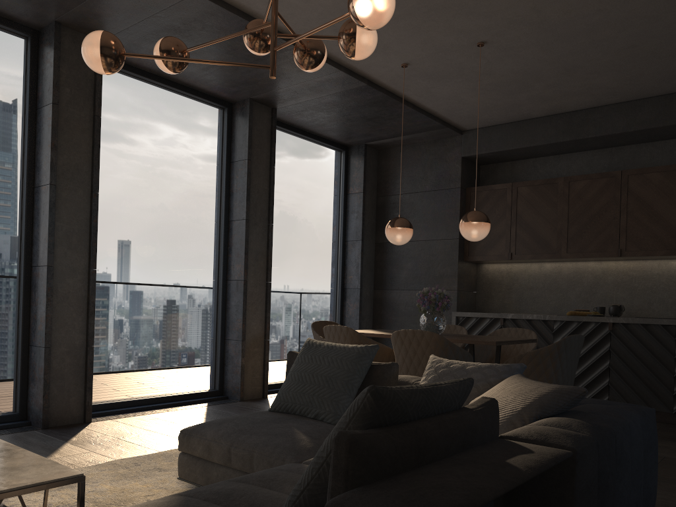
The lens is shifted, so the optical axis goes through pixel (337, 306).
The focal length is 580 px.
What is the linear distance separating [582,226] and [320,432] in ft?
14.5

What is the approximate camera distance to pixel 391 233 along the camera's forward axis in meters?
4.89

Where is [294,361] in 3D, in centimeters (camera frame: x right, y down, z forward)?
(-26, 32, 347)

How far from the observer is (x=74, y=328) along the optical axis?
4487 millimetres

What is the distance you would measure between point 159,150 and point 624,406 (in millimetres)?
4440

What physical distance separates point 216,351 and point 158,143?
2069mm

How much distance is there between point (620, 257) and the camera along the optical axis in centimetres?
580

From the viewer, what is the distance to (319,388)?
3.05m

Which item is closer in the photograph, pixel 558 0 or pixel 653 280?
pixel 558 0

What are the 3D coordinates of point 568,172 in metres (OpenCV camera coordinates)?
(2.56, -1.49, 6.48)

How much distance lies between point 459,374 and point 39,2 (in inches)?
149

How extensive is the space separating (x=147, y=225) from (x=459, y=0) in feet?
10.4

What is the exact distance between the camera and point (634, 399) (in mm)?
5503

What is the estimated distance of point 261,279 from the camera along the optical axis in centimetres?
599

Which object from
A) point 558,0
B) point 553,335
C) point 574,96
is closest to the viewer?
point 558,0

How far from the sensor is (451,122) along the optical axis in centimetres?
647

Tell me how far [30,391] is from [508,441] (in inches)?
153

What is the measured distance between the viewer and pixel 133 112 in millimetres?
5115

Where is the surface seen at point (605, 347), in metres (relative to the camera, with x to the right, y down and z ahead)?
(2.60, 0.40, 5.67)

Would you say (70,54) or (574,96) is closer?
(70,54)

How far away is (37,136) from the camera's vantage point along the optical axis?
14.5ft

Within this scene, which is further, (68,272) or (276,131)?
(276,131)

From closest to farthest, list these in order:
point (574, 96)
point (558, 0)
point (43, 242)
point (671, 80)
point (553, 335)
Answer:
point (558, 0) → point (43, 242) → point (671, 80) → point (574, 96) → point (553, 335)
